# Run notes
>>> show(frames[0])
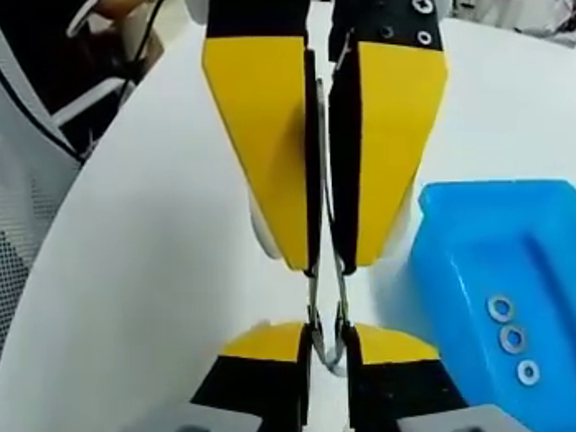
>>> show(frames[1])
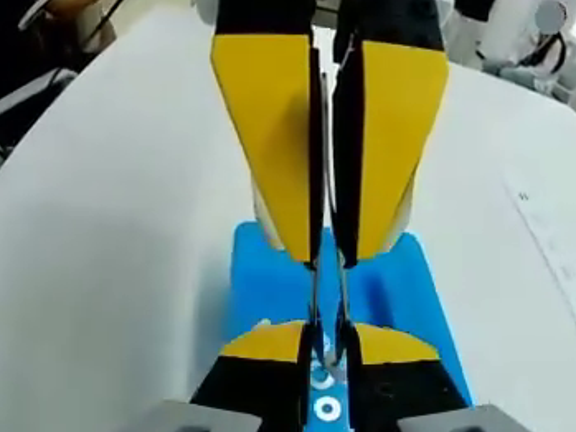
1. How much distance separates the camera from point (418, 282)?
Estimated at 214 millimetres.
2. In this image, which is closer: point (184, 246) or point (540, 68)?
That would be point (184, 246).
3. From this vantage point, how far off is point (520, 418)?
Somewhere near 187 millimetres.
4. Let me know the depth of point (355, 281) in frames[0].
Maybe 201 millimetres.
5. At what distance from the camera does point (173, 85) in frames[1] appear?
Roughly 402 millimetres from the viewpoint.
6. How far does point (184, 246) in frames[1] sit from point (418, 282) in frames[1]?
168 millimetres
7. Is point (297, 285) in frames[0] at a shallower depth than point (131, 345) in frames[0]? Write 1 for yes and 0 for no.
0
